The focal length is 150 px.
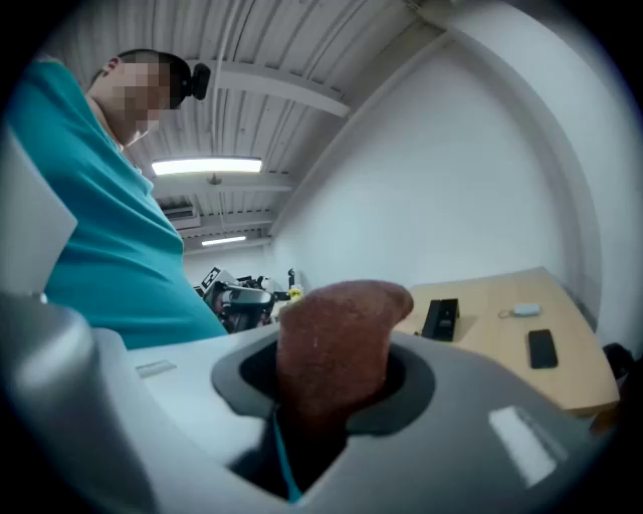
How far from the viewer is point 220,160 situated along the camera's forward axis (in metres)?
1.174

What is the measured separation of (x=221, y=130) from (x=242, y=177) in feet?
2.902

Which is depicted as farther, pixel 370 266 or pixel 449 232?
pixel 370 266

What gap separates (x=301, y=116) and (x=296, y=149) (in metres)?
0.572

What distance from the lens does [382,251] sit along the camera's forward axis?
1487 millimetres

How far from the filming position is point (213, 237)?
410.2cm

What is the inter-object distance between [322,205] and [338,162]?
65.3 centimetres

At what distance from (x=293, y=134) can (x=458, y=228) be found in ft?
7.016

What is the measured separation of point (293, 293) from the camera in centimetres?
176.7

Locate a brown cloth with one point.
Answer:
[336,346]

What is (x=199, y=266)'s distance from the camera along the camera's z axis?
3932 millimetres

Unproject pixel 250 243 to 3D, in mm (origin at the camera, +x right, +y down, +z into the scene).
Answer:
(-2366, -311, 4584)

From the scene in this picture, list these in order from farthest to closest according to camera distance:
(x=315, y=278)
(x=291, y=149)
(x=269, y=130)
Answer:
(x=315, y=278) → (x=291, y=149) → (x=269, y=130)

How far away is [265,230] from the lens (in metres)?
4.915

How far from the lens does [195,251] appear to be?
3647 mm

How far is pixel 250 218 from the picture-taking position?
3.676 metres

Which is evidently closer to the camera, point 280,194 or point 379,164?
point 379,164

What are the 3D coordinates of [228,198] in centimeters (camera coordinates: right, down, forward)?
(-198.6, -114.0, 274.5)
